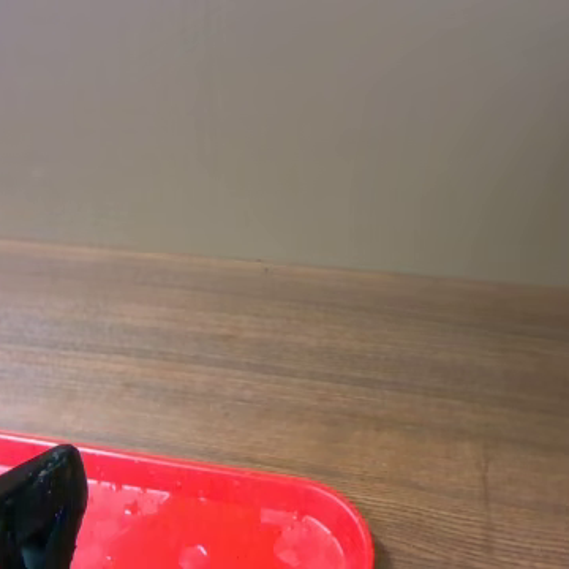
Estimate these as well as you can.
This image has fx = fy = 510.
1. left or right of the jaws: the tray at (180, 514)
Left
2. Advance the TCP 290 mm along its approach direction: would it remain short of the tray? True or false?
False
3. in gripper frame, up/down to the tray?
Down: 175 mm
